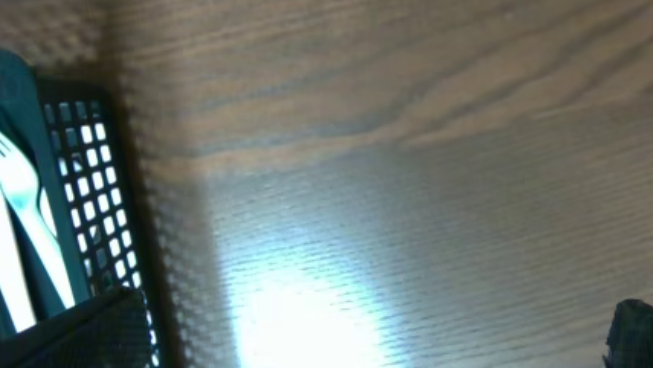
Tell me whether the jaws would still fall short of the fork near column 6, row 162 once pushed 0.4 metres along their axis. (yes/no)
No.
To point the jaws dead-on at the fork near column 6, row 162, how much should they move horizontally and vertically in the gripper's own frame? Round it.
Aligning the claw with the fork near column 6, row 162 in the gripper frame takes 0.21 metres to the left and 0.05 metres down.
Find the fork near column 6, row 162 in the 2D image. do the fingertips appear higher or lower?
The fingertips are lower in the 2D image.
